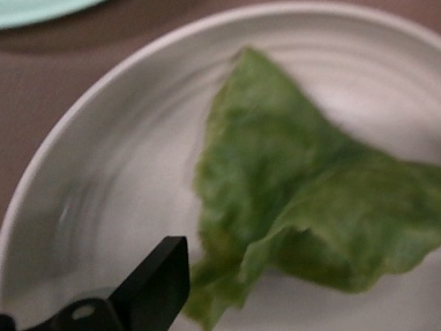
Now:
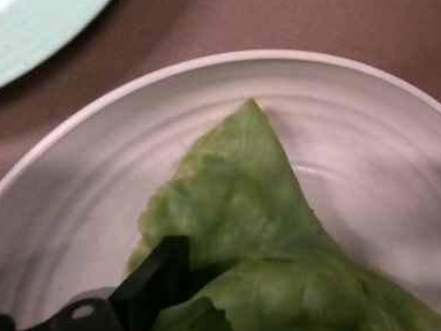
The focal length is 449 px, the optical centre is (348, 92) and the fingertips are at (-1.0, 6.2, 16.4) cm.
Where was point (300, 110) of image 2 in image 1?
[343, 61]
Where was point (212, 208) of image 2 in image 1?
[251, 157]
